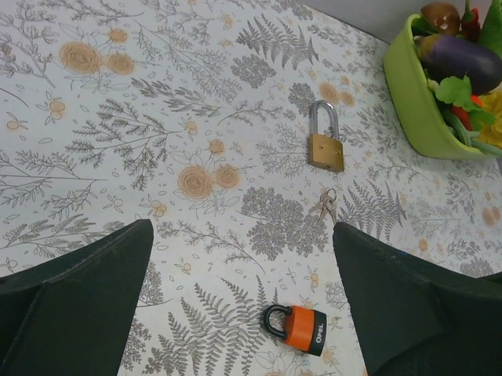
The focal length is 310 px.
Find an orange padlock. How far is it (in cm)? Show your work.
Location: (303, 333)
Edges: (263, 317), (324, 335)
Apparent size = sqrt((324 - 263)**2 + (335 - 317)**2) = 64 px
Physical size ~ 7.1 cm
Distance from the camera = focal length * physical size / apparent size = 310 * 7.1 / 64 = 34.4 cm
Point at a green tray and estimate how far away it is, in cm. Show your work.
Location: (427, 132)
Edges: (394, 41), (457, 159)
Apparent size = sqrt((457 - 394)**2 + (159 - 41)**2) = 134 px
Physical size ~ 24.3 cm
Distance from the camera = focal length * physical size / apparent size = 310 * 24.3 / 134 = 56.2 cm
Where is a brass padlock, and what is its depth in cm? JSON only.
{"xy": [325, 149], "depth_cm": 43.5}
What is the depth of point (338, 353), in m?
0.365
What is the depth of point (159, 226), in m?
0.314
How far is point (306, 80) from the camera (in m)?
0.485
